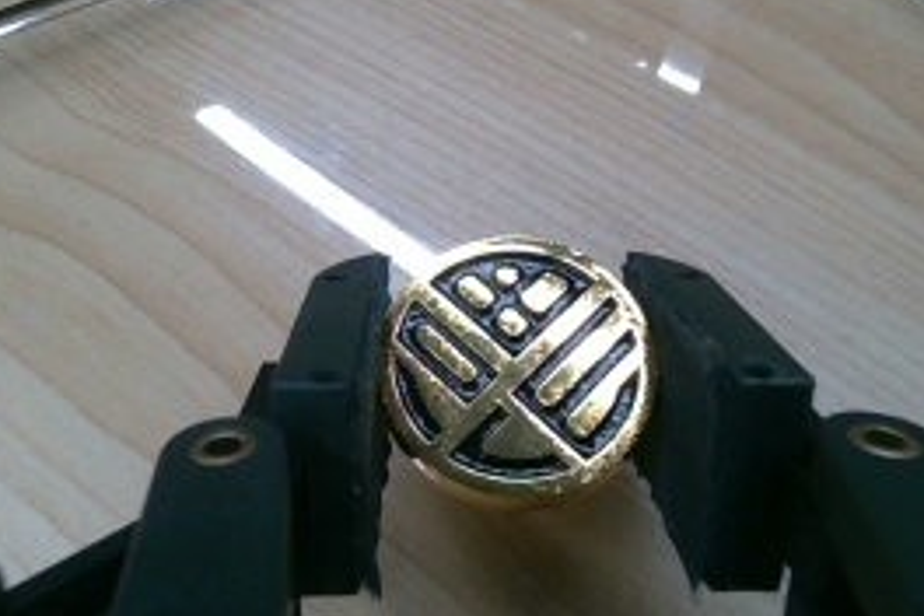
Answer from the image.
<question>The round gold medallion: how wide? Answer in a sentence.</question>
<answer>It measures about 2.9cm.</answer>
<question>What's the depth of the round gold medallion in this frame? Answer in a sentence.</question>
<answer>That's 8.3cm.</answer>
